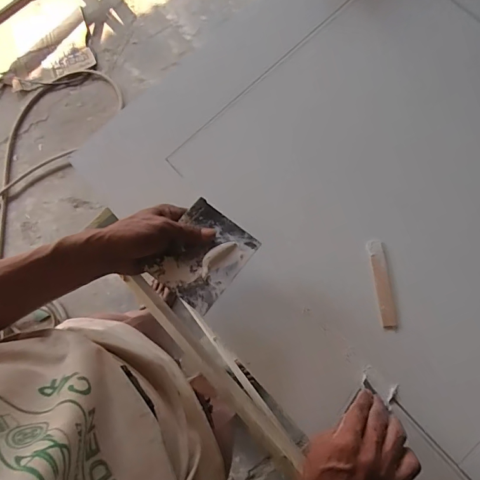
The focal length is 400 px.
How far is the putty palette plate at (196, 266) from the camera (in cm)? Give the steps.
Endpoints: (230, 219), (173, 291)
Real size ≈ 11.3 cm
Size in the image = √((230 − 173)² + (291 − 219)²) = 92 px
Distance from the camera = focal length × real size ÷ size in the image = 400 × 11.3 ÷ 92 = 49.1 cm
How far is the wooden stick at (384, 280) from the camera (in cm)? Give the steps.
Endpoints: (374, 240), (391, 330)
Real size ≈ 12.0 cm
Size in the image = √((391 − 374)² + (330 − 240)²) = 92 px
Distance from the camera = focal length × real size ÷ size in the image = 400 × 12.0 ÷ 92 = 52.2 cm
